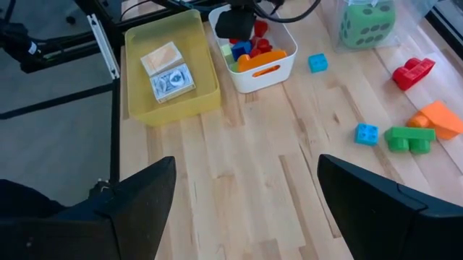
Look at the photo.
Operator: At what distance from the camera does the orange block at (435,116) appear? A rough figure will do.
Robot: roughly 394 millimetres
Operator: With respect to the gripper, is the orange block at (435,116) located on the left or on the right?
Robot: right
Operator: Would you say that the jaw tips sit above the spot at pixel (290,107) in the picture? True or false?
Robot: false
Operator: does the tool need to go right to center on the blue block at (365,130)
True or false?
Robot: true
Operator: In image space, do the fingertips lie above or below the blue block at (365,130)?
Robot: below
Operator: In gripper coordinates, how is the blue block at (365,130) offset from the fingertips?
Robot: right 228 millimetres; down 94 millimetres; forward 291 millimetres
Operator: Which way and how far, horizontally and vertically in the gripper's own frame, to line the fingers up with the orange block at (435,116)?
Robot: right 336 millimetres; down 65 millimetres
